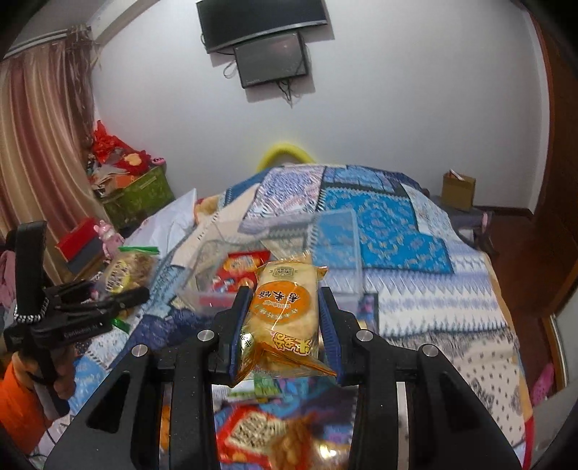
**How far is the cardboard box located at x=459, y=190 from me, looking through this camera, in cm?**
It's 92.1 cm away.

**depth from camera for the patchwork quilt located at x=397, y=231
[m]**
It's about 0.380 m away.

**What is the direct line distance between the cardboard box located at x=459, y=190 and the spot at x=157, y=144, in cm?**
Estimated: 210.7 cm.

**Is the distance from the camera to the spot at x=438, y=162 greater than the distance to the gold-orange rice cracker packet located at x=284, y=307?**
yes

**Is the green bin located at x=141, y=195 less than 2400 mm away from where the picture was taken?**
yes

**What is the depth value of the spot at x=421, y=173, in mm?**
I'd estimate 1215 mm.

